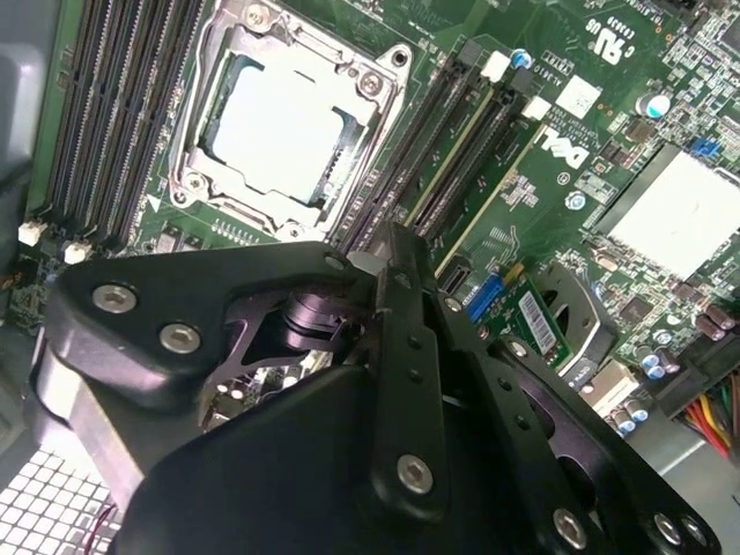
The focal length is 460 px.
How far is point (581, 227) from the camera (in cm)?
19.8
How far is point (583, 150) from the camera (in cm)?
18.3
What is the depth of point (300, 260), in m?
0.111
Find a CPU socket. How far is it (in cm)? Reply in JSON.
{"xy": [291, 110], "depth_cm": 17.4}
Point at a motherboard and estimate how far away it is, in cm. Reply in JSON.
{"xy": [553, 139], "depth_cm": 18.2}
